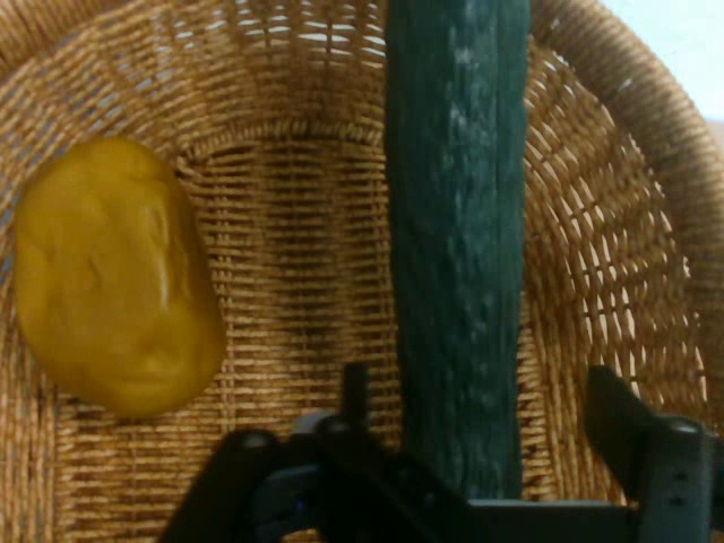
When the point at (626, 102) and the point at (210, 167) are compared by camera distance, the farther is the point at (210, 167).
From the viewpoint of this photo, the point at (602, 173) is 0.23 m away.
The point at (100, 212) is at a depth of 0.21 m.
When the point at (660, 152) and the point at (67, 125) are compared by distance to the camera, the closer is the point at (660, 152).
